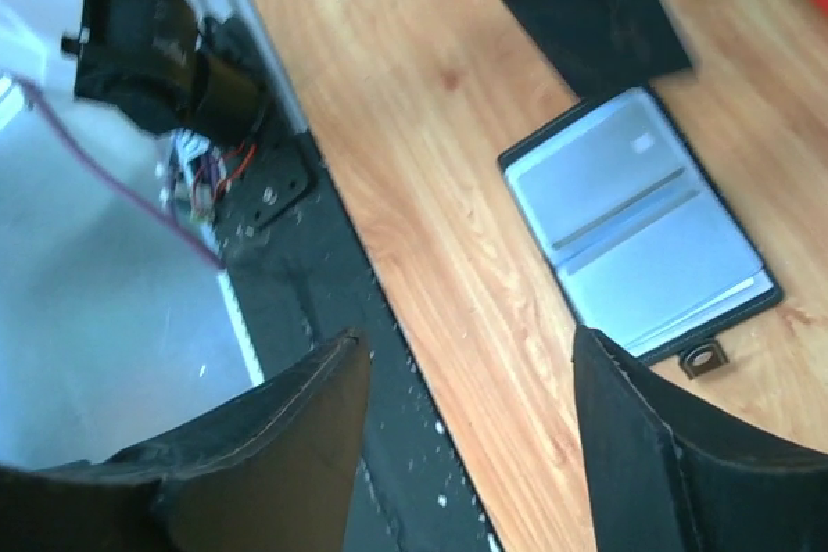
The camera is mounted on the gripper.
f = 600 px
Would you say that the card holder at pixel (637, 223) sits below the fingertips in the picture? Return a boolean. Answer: False.
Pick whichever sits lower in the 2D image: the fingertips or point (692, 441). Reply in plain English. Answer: In the 2D image, point (692, 441) appears lower than the fingertips.
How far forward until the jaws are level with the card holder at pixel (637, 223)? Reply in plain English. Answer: Ignoring sideways offset, the card holder at pixel (637, 223) is ahead of the fingertips along the tool axis by 15.1 centimeters.
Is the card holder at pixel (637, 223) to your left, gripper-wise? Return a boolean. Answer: false
